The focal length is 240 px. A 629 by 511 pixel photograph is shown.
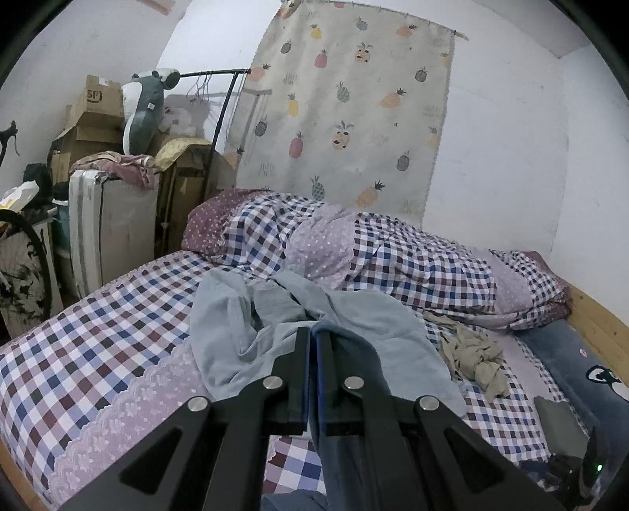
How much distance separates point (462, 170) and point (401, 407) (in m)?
1.475

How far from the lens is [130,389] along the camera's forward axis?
0.272 meters

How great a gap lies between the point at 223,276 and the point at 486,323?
1.012 metres

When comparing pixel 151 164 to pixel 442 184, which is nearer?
pixel 151 164

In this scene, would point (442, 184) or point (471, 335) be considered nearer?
point (471, 335)

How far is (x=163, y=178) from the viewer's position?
1027mm

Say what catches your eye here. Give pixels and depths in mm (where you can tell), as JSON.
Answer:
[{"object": "dark pillow", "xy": [582, 362]}, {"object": "pineapple curtain", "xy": [346, 110], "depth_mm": 1123}, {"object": "cloth", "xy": [342, 452]}, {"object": "suitcase", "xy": [106, 220], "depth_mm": 735}, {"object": "bicycle wheel", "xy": [24, 267]}, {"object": "rolled checked quilt", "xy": [413, 267], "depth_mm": 838}]

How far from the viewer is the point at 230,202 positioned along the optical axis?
0.948 m

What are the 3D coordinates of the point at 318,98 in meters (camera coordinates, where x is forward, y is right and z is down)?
(1.122, 0.050, -1.002)

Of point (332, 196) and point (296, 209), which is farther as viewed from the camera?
point (332, 196)

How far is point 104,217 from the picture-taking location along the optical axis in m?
0.719

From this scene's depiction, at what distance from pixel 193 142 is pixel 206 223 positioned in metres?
0.592

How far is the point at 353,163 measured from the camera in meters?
1.218

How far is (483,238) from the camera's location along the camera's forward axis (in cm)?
117.9

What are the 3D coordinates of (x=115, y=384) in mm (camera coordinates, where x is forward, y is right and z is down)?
(264, -312, 179)

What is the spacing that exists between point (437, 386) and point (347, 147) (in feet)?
3.968

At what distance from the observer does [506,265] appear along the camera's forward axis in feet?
3.010

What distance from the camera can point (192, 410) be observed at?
0.198 feet
